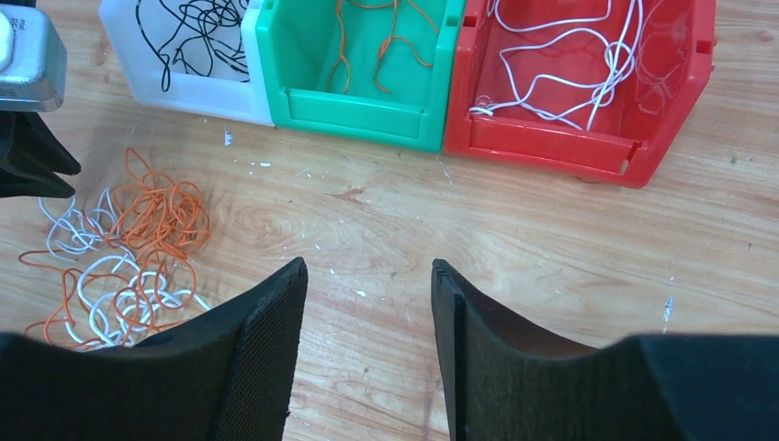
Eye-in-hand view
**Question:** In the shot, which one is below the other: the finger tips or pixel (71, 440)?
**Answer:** pixel (71, 440)

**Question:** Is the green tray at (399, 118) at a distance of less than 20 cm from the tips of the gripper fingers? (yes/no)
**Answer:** yes

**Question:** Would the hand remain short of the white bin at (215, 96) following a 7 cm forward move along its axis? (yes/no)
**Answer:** yes

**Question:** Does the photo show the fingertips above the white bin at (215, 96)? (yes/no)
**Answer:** no

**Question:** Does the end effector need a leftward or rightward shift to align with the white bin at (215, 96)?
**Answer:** left

